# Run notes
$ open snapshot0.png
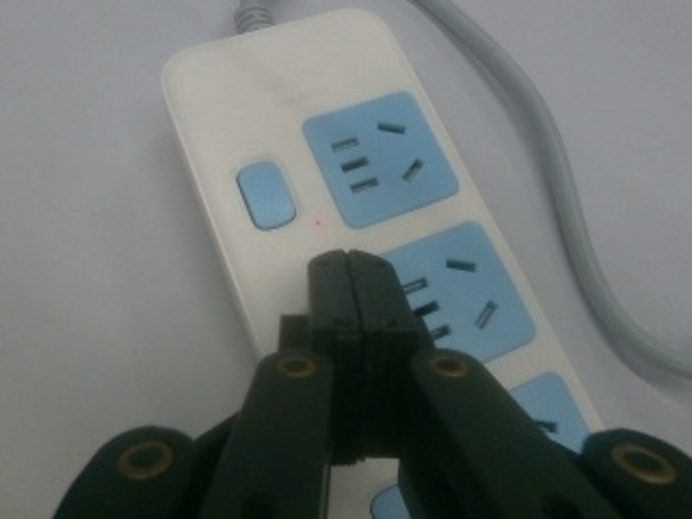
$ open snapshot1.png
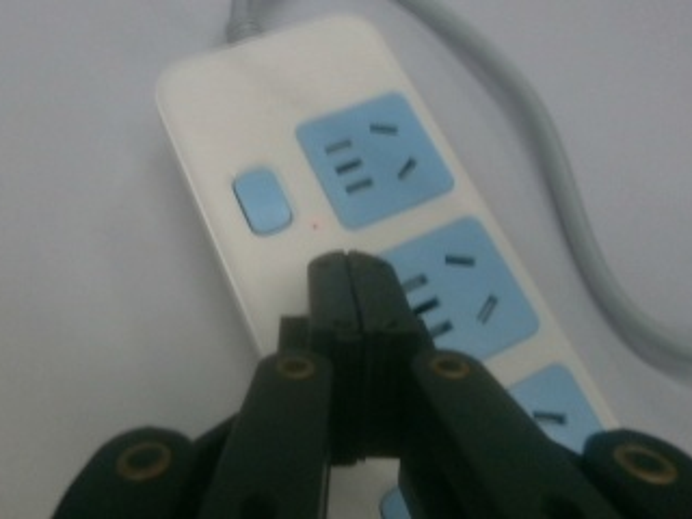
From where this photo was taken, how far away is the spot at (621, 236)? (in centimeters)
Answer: 16.8 cm.
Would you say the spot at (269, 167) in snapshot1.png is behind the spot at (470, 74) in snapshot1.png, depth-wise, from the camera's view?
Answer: No.
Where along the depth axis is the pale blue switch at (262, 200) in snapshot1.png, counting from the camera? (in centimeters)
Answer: 12.0 cm.
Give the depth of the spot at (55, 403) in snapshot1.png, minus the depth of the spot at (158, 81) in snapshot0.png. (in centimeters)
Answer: -3.2 cm.
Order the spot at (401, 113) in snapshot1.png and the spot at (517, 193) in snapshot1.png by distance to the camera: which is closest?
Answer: The spot at (401, 113) in snapshot1.png.
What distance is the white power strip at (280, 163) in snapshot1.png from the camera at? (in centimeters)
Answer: 12.4 cm.
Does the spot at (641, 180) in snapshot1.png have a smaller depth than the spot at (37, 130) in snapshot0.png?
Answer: No.
